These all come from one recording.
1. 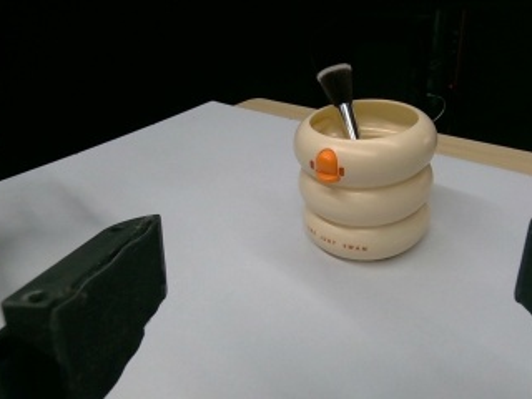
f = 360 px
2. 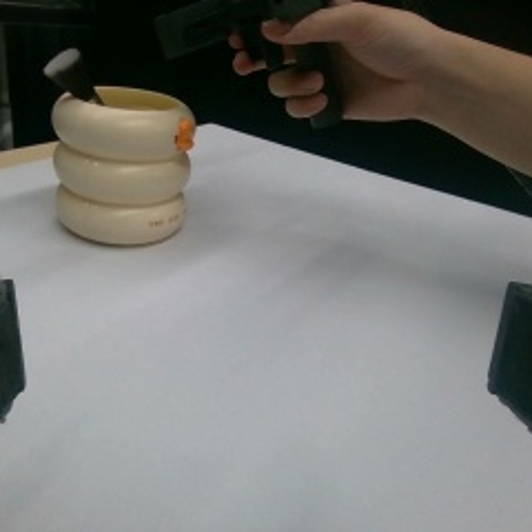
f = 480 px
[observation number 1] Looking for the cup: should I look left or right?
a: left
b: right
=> b: right
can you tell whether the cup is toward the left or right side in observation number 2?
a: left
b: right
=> a: left
